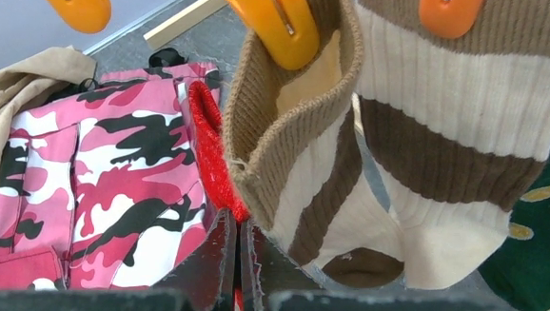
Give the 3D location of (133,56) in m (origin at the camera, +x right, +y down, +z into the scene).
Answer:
(-0.201, -0.140, 0.575)

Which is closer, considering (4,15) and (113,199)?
(113,199)

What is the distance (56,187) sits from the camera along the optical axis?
1.459ft

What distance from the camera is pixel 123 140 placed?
449mm

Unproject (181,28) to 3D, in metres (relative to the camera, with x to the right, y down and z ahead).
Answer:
(-0.131, -0.178, 0.571)

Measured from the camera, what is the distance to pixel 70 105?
484mm

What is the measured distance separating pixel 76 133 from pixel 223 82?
0.611 feet

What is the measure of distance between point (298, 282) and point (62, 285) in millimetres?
389

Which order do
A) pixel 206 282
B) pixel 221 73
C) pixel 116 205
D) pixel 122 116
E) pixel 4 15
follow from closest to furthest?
1. pixel 206 282
2. pixel 116 205
3. pixel 122 116
4. pixel 221 73
5. pixel 4 15

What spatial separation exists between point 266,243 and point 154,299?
0.07m

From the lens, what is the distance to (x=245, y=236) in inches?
4.44

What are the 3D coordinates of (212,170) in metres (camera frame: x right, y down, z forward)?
(-0.023, 0.006, 0.147)

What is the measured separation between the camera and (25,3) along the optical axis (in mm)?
576

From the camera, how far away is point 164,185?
42.6 cm

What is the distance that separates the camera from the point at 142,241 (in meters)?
0.40

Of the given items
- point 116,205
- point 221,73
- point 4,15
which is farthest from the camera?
point 4,15

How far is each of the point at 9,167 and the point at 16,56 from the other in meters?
0.26

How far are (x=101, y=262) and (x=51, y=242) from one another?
0.07 metres

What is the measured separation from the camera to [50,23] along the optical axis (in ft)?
2.01

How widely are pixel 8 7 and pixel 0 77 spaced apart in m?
0.14

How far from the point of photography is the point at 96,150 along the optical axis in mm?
449

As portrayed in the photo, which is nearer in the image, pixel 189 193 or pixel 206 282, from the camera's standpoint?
pixel 206 282

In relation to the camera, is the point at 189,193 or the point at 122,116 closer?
the point at 189,193
